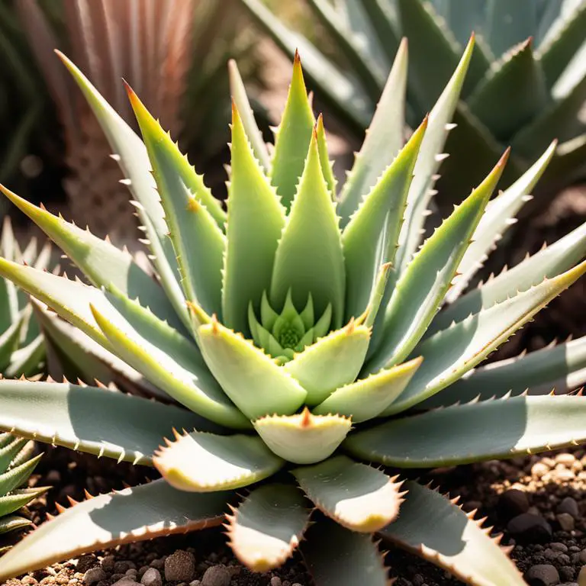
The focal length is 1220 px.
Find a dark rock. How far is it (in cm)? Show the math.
Position in the image: (529, 529)
Edge pixels: (507, 524), (551, 532)
Size in pixels = sqrt((551 - 507)^2 + (532 - 524)^2) = 45 px
True size: about 3.3 cm
Distance = focal length * true size / size in pixels = 1220 * 3.3 / 45 = 89.5 cm
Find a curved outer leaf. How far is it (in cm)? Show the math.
Position in the image: (136, 186)
Edge pixels: (56, 51), (187, 323)
Size in pixels = sqrt((187 - 56)^2 + (323 - 51)^2) = 302 px
True size: about 22.7 cm
Distance = focal length * true size / size in pixels = 1220 * 22.7 / 302 = 91.7 cm
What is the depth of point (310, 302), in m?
0.904
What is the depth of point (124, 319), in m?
0.860
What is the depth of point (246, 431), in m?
0.860
